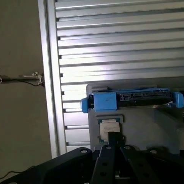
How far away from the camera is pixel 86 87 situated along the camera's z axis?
324mm

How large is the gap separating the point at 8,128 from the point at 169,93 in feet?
4.472

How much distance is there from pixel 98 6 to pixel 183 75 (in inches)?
9.01

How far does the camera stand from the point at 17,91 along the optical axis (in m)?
1.223

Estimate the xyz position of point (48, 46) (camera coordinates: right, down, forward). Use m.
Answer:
(-0.093, -0.098, 0.334)

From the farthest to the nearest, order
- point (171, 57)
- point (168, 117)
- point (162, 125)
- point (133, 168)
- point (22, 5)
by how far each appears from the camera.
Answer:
point (22, 5)
point (171, 57)
point (162, 125)
point (168, 117)
point (133, 168)

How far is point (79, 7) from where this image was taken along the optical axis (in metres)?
0.317

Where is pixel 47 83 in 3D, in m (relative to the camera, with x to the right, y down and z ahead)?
(-0.097, -0.019, 0.337)

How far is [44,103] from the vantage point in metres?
1.197

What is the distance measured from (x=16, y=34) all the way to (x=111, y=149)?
1.333 m

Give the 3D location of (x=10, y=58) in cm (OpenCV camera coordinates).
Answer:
(-63.3, -25.9, 122.1)

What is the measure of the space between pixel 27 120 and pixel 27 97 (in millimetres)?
187

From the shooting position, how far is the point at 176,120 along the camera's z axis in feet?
0.701

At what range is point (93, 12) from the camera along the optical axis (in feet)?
1.029

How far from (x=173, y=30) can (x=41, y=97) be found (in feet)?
3.504

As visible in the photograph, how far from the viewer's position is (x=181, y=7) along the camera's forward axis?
0.291 metres

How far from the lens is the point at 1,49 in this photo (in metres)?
1.227

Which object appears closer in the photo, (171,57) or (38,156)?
(171,57)

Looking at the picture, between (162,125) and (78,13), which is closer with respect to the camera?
(162,125)

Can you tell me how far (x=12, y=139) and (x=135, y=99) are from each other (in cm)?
134.9

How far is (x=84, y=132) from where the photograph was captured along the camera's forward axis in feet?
1.105

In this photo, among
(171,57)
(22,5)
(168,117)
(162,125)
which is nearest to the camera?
(168,117)

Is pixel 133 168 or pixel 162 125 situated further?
pixel 162 125
